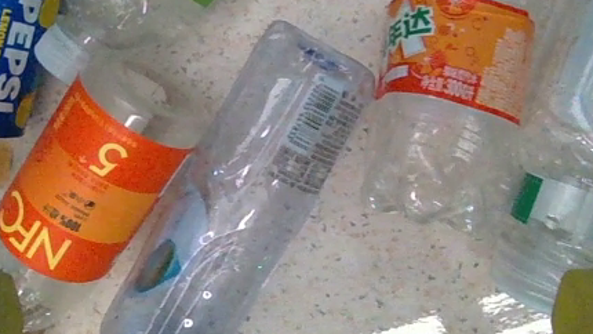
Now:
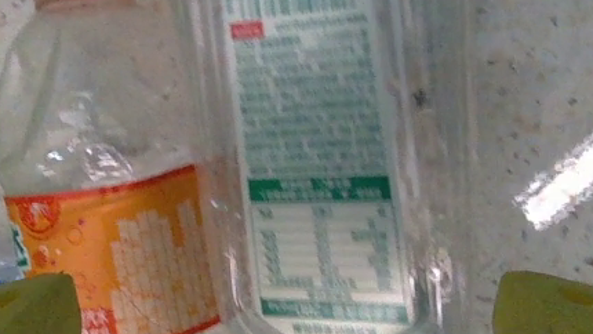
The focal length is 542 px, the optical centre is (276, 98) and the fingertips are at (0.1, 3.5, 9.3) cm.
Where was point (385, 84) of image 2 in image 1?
out of view
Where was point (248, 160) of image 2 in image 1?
out of view
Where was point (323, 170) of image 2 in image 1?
out of view
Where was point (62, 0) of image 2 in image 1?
out of view
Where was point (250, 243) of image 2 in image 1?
out of view
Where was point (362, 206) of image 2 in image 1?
out of view
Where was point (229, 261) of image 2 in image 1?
[591, 65]
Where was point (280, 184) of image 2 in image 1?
out of view
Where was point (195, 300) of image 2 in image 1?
[516, 101]
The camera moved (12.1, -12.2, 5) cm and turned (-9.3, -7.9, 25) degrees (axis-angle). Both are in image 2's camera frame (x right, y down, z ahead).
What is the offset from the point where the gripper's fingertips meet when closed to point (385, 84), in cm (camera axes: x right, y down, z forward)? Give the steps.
Match in image 1: out of view, so can't triangulate
Depth: about 9.2 cm
Right of the camera = (x - centre x) * depth / focal length = (385 - 276) * 9.2 / 542 = 1.9 cm
Down from the camera = (y - centre y) * depth / focal length = (84 - 98) * 9.2 / 542 = -0.2 cm
From the fingertips = (right, down, depth) - fingertips = (1.9, -0.2, 9.2) - (0.1, 3.5, 9.3) = (1.8, -3.7, -0.1) cm
Is that point where the fingertips would close? no
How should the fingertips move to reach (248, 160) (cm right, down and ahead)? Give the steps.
Match in image 1: out of view, so can't triangulate
Depth: about 10.2 cm
Right of the camera = (x - centre x) * depth / focal length = (248 - 276) * 10.2 / 542 = -0.5 cm
Down from the camera = (y - centre y) * depth / focal length = (160 - 98) * 10.2 / 542 = 1.2 cm
From the fingertips = (right, down, depth) - fingertips = (-0.5, 1.2, 10.2) - (0.1, 3.5, 9.3) = (-0.6, -2.3, 0.9) cm
Is that point where the fingertips would close? no
